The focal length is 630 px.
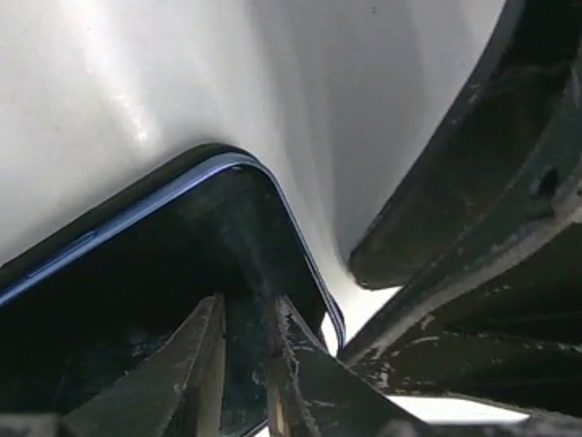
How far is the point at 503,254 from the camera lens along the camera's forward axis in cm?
11.0

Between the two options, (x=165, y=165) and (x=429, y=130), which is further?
(x=429, y=130)

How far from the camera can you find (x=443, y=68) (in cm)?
19.1

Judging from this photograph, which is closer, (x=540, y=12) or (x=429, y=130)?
(x=540, y=12)

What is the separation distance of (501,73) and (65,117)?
0.097 m

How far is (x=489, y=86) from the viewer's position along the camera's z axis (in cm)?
14.3

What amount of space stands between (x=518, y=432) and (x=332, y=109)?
146 millimetres

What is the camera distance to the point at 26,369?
0.136 m

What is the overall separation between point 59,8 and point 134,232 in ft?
0.170

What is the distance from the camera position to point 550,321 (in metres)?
0.127

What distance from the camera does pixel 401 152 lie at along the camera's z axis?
0.191 m

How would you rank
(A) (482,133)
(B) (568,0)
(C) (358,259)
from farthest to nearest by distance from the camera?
(C) (358,259) → (A) (482,133) → (B) (568,0)

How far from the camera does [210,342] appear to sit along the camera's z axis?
122 mm

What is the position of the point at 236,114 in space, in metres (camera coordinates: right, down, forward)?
(-0.014, -0.027, 0.162)

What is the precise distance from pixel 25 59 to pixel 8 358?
6.5 centimetres

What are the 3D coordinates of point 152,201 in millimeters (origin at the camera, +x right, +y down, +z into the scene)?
(-32, -4, 144)

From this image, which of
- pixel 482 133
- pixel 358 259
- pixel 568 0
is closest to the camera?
pixel 568 0

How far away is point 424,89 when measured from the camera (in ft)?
0.623

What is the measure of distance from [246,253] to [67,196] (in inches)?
1.78

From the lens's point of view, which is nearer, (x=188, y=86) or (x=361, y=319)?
(x=188, y=86)

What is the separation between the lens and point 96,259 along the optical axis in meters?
0.140

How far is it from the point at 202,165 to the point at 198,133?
14 mm

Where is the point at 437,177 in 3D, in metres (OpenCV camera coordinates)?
(0.036, -0.010, 0.160)
